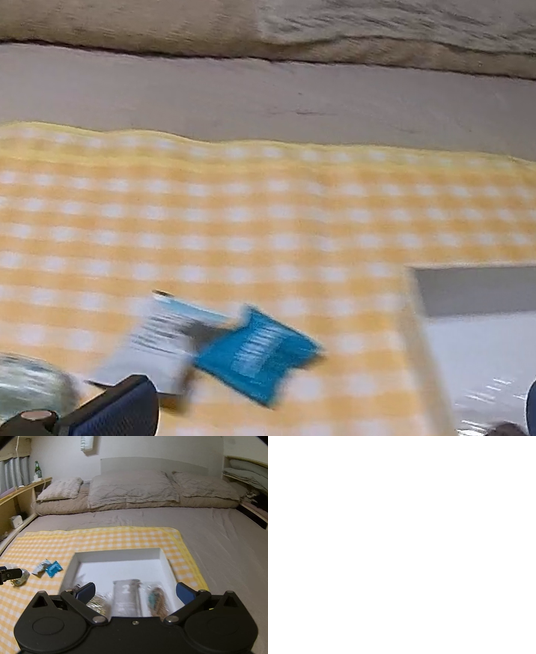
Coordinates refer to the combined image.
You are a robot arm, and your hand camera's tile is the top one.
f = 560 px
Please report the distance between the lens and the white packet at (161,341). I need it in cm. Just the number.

37.1

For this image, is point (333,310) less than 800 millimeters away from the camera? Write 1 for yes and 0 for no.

1

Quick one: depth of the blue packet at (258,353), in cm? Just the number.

37.5

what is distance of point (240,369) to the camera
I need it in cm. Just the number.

37.2

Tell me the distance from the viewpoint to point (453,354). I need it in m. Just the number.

0.394

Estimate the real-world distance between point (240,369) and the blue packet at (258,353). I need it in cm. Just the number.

1.6

